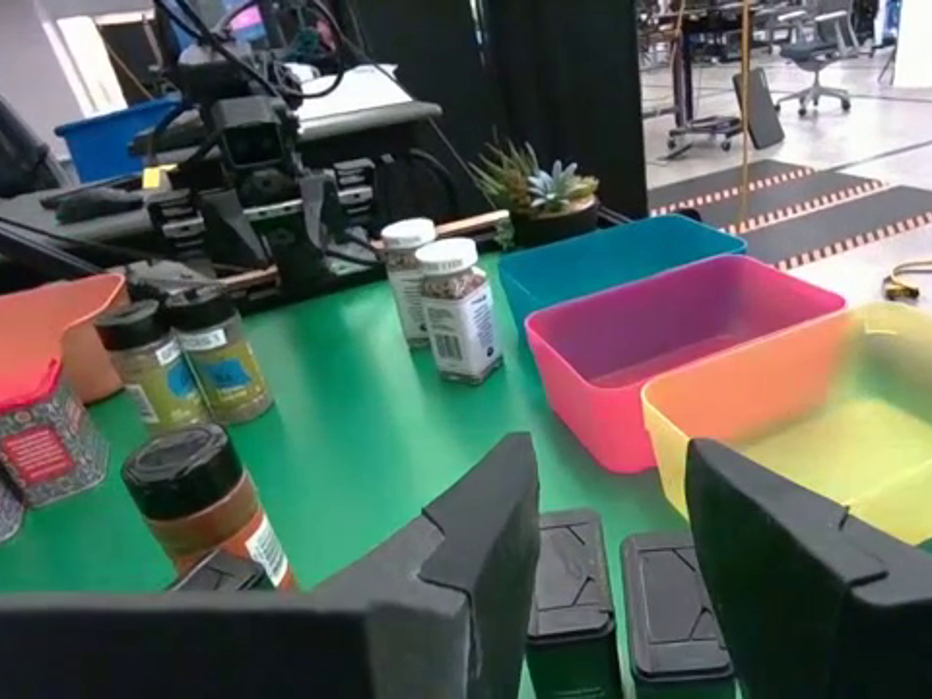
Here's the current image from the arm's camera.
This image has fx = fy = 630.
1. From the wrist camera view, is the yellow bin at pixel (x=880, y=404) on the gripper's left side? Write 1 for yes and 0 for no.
0
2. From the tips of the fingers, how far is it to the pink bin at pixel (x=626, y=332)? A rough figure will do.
38 cm
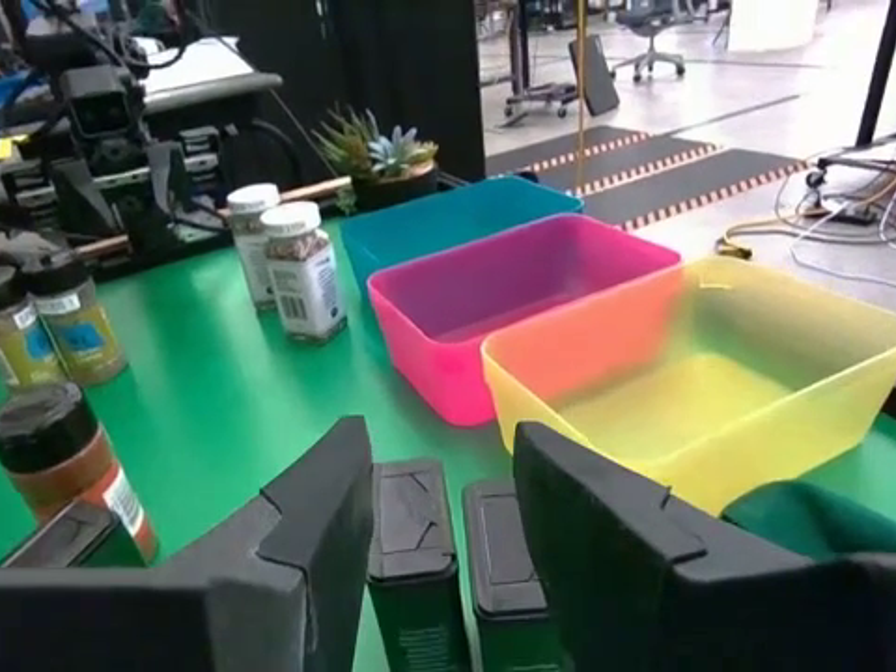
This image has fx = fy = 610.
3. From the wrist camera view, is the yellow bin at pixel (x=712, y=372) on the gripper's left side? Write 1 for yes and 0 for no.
0
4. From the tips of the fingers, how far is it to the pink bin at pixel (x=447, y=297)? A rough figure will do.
37 cm
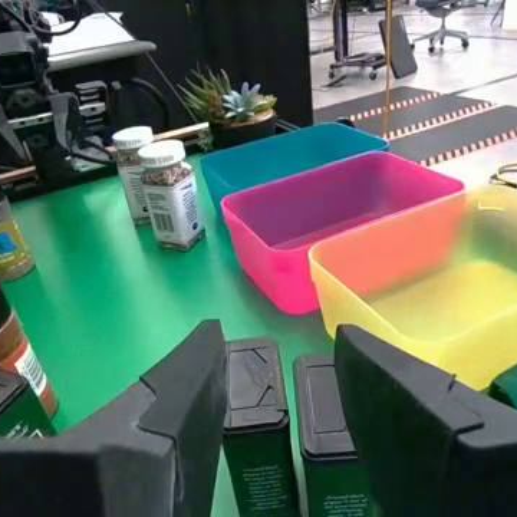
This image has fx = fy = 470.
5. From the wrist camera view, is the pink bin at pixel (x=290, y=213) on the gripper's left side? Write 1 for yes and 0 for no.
0
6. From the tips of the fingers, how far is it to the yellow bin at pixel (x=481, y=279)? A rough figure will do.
33 cm
